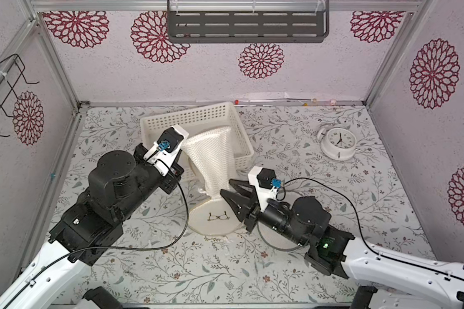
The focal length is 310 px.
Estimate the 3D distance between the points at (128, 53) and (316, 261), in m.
0.88
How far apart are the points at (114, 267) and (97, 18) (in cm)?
75.9
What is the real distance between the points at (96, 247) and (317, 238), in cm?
39.3
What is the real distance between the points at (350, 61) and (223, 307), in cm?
93.1
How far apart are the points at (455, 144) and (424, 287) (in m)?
0.55
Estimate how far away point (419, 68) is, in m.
1.00
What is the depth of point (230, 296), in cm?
79.7
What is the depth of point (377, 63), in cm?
115.3
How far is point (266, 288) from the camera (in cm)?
81.0
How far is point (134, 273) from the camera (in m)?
0.83
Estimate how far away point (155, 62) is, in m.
1.14
